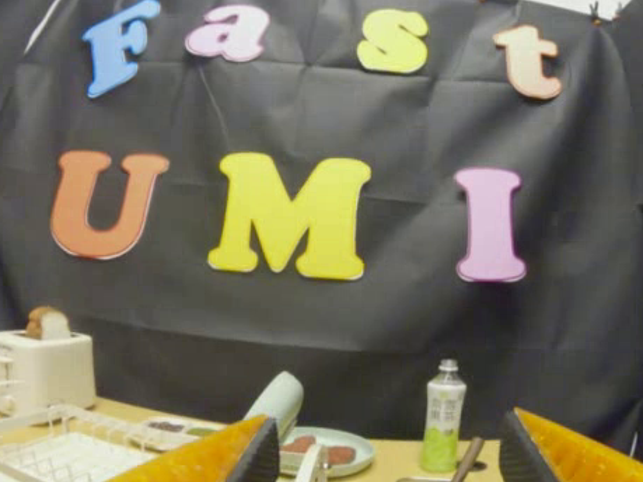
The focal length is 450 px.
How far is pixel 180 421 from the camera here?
0.771 metres

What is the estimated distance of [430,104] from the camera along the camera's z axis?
107.5cm

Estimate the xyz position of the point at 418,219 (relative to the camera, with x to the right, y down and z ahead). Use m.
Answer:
(0.217, -0.057, 1.007)

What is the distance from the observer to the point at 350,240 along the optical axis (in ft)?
3.289

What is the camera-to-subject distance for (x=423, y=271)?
97.3 centimetres

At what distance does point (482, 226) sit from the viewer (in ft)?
3.233

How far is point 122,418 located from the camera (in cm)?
75.0

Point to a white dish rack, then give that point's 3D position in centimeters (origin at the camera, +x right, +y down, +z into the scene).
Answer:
(62, 454), at (-37.7, 33.1, 47.6)

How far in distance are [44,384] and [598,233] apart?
1.216 m

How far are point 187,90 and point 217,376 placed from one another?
31.34 inches

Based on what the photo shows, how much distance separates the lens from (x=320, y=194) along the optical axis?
3.370 ft

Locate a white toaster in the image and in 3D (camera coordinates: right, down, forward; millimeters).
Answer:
(41, 366), at (-468, 227, 601)

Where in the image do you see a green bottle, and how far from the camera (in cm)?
[443, 415], 61.4 cm

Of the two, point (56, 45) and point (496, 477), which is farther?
point (56, 45)

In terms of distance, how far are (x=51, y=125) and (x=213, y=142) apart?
1.619 ft

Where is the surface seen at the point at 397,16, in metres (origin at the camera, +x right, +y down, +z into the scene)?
(0.188, -0.734, 1.122)

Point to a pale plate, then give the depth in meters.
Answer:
(345, 460), 0.616 meters

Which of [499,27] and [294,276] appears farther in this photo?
[499,27]

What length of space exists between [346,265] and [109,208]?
1.949 feet

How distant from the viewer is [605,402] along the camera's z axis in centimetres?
84.7

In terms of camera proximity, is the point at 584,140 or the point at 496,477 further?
the point at 584,140

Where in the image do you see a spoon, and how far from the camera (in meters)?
(458,477), 0.370 meters
